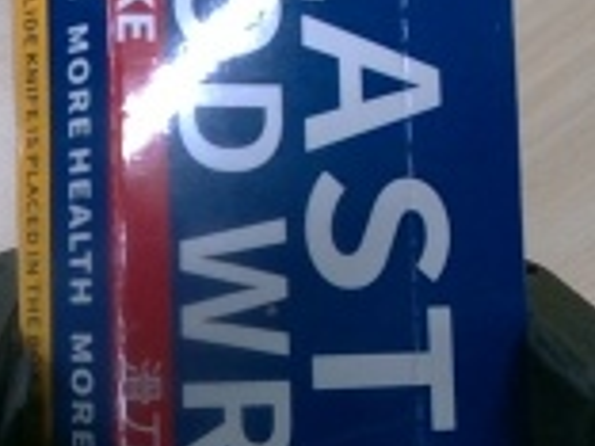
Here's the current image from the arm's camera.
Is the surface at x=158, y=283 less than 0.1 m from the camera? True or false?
True

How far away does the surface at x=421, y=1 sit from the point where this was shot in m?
0.090

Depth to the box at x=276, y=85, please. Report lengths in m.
0.084

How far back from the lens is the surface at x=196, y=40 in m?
0.082

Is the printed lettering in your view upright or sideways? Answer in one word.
Sideways

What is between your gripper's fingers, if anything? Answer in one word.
Box

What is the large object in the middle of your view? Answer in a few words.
A blue food wrap box

